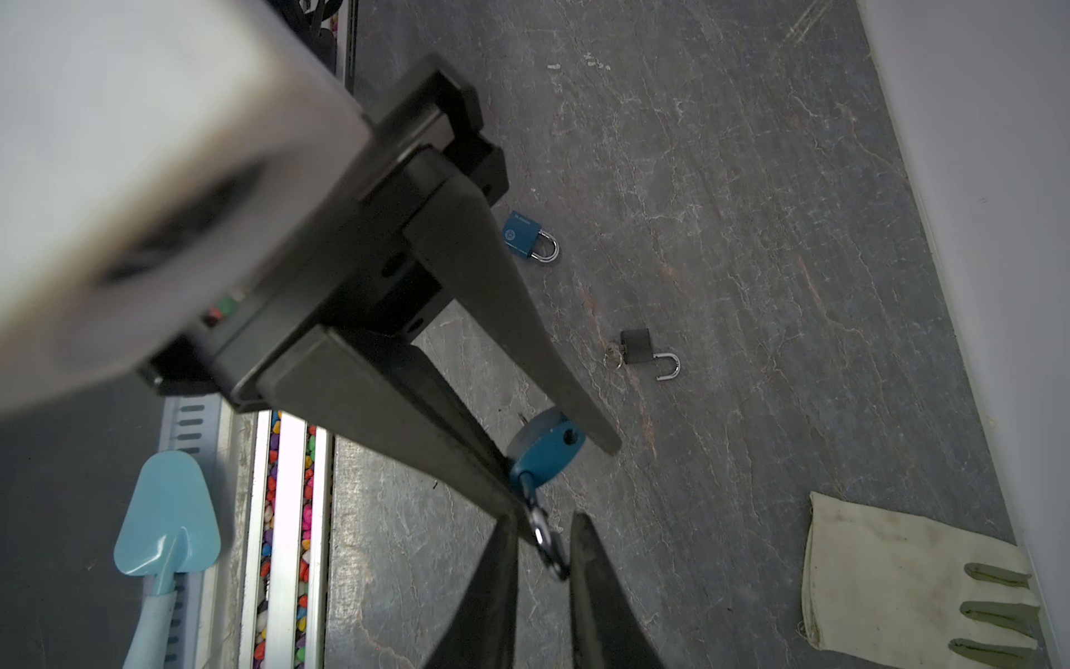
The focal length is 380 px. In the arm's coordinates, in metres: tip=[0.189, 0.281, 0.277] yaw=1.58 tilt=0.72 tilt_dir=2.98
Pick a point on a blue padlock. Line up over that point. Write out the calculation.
Blue padlock: at (546, 457)
Spot straight below the gripper: (493, 450)
Gap right in the image ≈ 0.005 m
Gap up in the image ≈ 0.017 m
Image right, in the arm's axes = (cos(yaw), sin(yaw)) = (cos(1.58), sin(1.58)) = (-0.009, 1.000)
Image up, in the arm's axes = (-sin(yaw), cos(yaw)) = (-1.000, -0.009)
Move = gap right × image right + gap up × image up = 0.005 × (-0.009, 1.000) + 0.017 × (-1.000, -0.009) = (-0.017, 0.005) m
Target = tip + move = (0.189, 0.281) + (-0.017, 0.005) = (0.172, 0.286) m
Distance to move = √((-0.017)² + 0.005²) = 0.018 m
Already lined up (within 0.02 m)? 0.018 < 0.02, so yes
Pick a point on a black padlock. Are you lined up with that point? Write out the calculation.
Black padlock: at (637, 346)
Spot straight below the gripper: (493, 450)
Gap right in the image ≈ 0.142 m
Gap up in the image ≈ 0.095 m
Image right, in the arm's axes = (cos(yaw), sin(yaw)) = (cos(1.58), sin(1.58)) = (-0.009, 1.000)
Image up, in the arm's axes = (-sin(yaw), cos(yaw)) = (-1.000, -0.009)
Move = gap right × image right + gap up × image up = 0.142 × (-0.009, 1.000) + 0.095 × (-1.000, -0.009) = (-0.096, 0.141) m
Target = tip + move = (0.189, 0.281) + (-0.096, 0.141) = (0.093, 0.422) m
Distance to move = √((-0.096)² + 0.141²) = 0.171 m
Lined up (within 0.02 m)? 0.171 ≥ 0.02, so no
